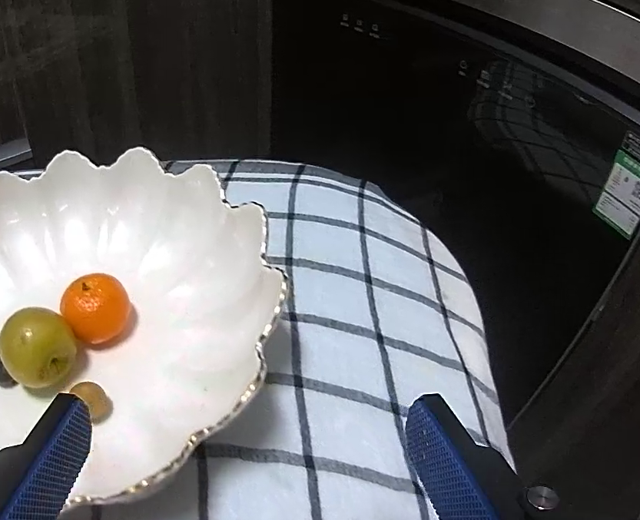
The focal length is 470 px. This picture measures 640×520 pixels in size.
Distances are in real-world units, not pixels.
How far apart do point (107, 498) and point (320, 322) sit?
18.8cm

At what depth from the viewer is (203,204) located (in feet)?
1.052

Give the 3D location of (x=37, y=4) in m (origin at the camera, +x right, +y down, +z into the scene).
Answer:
(-0.359, -0.347, 0.477)

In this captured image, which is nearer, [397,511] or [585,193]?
[397,511]

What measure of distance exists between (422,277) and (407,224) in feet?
0.227

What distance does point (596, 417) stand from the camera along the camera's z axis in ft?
1.411

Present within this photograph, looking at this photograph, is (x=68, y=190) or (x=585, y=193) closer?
(x=68, y=190)

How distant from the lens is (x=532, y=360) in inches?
19.65

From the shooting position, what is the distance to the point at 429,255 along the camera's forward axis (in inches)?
14.96

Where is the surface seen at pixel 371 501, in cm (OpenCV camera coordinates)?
(3.1, 12.5, 22.5)

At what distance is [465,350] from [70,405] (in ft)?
0.882

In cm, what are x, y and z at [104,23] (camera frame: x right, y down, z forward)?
(-29.1, -33.8, 55.6)

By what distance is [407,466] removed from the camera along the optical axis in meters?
0.240

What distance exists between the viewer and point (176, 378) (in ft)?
0.875

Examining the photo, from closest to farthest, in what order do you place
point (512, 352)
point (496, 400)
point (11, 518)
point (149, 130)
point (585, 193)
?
point (11, 518), point (496, 400), point (585, 193), point (512, 352), point (149, 130)

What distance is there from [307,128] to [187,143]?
0.212 m

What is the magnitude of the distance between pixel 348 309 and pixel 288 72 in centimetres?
49.4

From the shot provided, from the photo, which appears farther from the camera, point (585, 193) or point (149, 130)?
point (149, 130)

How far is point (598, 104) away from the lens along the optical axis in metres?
0.334

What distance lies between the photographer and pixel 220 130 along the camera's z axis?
79.1cm

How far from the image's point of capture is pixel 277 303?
24.1 centimetres

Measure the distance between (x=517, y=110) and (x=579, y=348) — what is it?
0.244 metres

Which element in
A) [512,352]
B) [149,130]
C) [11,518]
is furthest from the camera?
[149,130]
